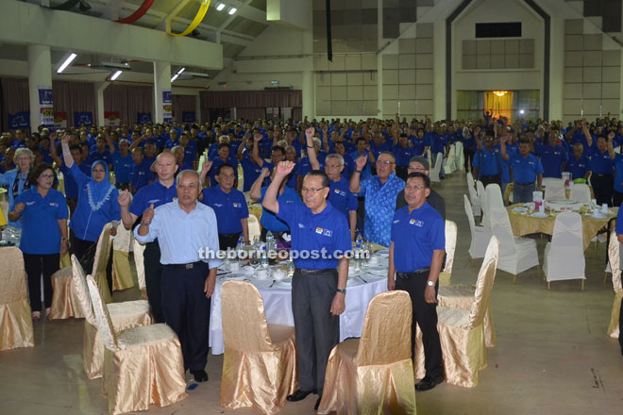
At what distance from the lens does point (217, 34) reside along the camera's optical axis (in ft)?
97.4

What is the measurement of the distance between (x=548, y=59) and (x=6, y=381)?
2804 cm

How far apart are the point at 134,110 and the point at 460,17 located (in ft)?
48.9

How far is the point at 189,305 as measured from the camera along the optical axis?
494cm

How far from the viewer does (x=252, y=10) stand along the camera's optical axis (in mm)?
30312

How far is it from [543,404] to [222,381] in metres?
2.22

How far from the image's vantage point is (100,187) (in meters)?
6.83

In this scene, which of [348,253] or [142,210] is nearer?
[348,253]

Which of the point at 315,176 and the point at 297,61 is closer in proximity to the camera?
the point at 315,176

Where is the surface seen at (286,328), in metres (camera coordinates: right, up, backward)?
(-0.18, -0.88, -4.93)

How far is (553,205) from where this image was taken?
8.77m

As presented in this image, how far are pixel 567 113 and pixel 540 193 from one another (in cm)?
2276

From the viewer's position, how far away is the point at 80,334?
249 inches

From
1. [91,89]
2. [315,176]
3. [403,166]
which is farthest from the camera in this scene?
[91,89]

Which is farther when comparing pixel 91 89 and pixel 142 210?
pixel 91 89

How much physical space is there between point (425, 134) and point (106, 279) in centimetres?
1450

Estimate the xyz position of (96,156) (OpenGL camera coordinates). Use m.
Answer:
(-3.94, 0.94, -12.44)

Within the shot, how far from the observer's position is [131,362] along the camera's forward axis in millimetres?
4609

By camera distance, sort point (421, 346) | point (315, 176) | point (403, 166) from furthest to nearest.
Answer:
point (403, 166) → point (421, 346) → point (315, 176)

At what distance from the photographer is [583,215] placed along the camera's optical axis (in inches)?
327

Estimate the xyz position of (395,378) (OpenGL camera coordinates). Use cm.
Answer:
(53, -110, -434)

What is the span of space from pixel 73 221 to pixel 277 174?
334 cm

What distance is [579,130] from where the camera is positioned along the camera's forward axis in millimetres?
17172
